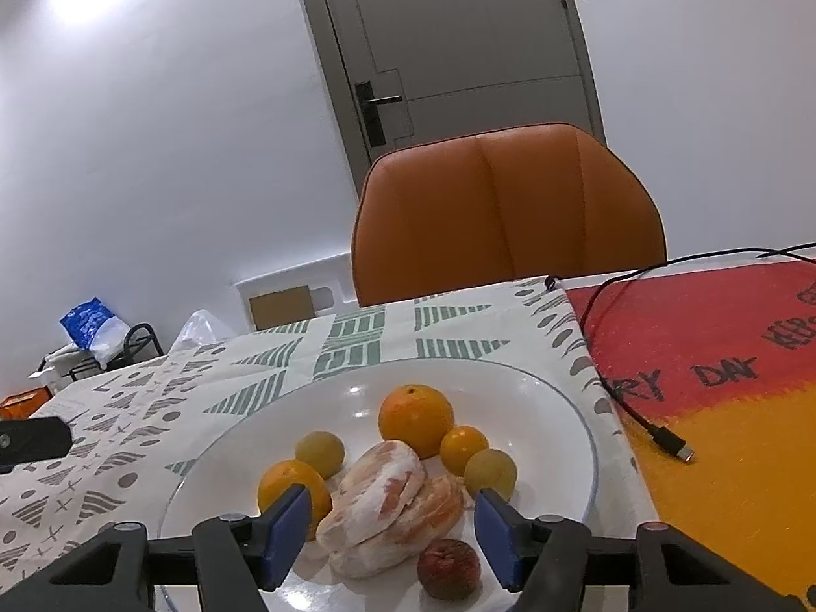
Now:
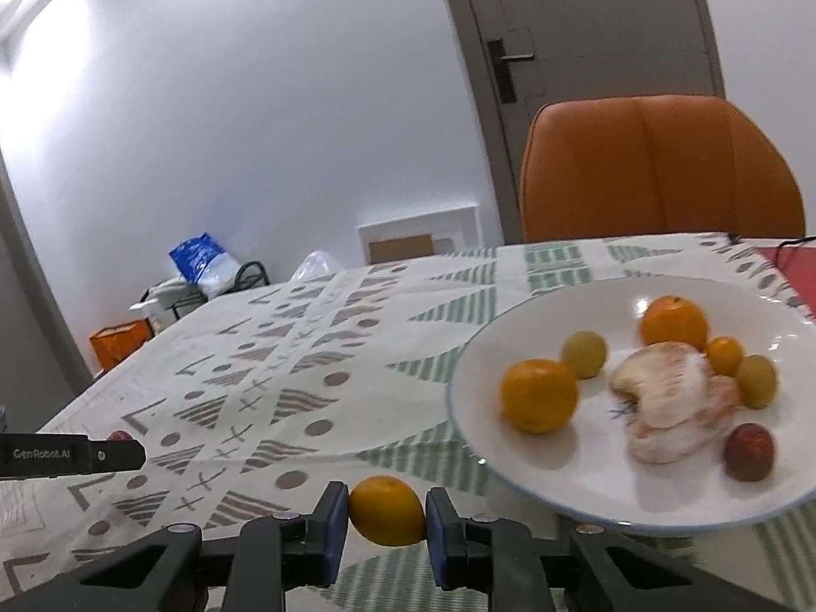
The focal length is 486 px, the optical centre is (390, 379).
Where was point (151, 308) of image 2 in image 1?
[49, 376]
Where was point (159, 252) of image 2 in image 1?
[52, 320]
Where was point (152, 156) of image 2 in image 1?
[42, 222]
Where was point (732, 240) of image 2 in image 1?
[550, 286]
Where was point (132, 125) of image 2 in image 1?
[22, 190]
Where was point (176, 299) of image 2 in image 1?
[72, 365]
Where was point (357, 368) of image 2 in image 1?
[144, 469]
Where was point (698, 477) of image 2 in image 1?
[396, 594]
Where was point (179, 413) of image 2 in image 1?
[16, 512]
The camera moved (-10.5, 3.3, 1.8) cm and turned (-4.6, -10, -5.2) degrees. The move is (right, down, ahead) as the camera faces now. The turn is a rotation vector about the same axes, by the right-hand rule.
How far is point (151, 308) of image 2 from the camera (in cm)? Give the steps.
Match in image 1: (49, 376)
Lens distortion: too large to triangulate
Depth by eye: about 198.6 cm
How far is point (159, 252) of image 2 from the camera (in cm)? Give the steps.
Match in image 1: (52, 320)
Lens distortion: too large to triangulate
Depth by eye: about 211.1 cm
